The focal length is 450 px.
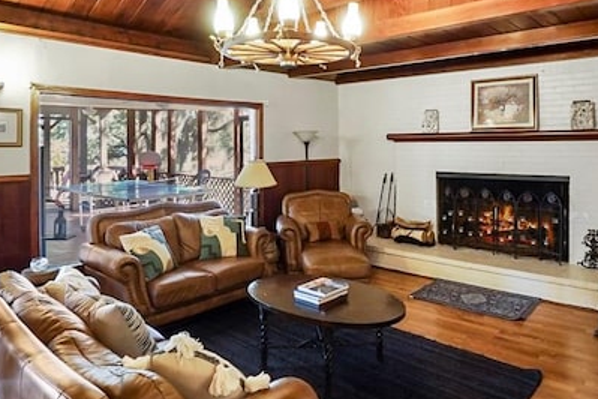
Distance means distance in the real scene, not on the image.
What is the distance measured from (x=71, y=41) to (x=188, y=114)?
17.5 feet

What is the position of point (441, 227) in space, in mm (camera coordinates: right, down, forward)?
(1837, 343, 5636)

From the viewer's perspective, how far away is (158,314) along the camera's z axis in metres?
3.94

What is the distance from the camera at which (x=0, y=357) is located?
1.81 meters

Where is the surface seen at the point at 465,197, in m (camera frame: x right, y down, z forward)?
(2.08, -0.04, 5.42)

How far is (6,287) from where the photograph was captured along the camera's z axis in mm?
2406

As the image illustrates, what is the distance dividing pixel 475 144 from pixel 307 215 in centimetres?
220

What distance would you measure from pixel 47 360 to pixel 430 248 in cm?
459

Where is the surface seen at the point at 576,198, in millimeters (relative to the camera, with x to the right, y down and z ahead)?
(2942, -9, 4502)

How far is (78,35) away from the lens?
4235 millimetres

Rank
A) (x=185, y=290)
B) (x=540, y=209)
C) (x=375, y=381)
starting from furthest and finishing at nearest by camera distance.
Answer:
(x=540, y=209) → (x=185, y=290) → (x=375, y=381)

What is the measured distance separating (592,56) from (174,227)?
15.0 feet

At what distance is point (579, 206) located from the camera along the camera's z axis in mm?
4489

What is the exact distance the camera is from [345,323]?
2868 millimetres

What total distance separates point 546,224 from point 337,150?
3.04 metres

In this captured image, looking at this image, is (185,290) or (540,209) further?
(540,209)

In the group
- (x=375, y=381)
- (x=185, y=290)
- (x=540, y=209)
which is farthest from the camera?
(x=540, y=209)

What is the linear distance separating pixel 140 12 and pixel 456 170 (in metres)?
3.94

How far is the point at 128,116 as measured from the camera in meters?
9.88

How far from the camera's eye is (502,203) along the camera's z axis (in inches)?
202

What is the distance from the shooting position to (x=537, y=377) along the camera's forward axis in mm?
2998

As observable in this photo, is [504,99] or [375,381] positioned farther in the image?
[504,99]

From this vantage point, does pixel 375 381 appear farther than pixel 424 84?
No
